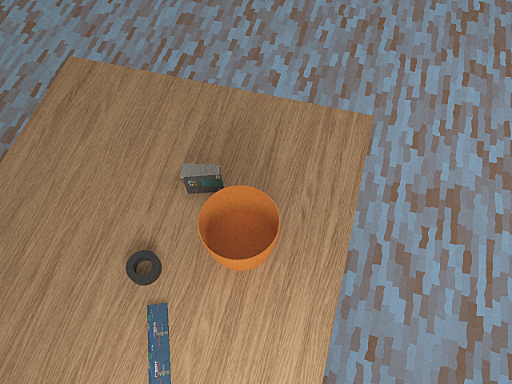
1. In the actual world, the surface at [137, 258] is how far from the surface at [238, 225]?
~18 cm
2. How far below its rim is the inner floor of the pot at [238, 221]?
~7 cm
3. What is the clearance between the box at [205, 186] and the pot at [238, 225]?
~4 cm
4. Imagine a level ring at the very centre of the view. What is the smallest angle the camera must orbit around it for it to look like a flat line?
~62 degrees
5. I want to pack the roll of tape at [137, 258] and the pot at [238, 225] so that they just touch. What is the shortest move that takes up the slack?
~8 cm
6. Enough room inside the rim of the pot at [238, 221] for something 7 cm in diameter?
yes
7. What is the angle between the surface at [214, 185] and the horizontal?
~90 degrees
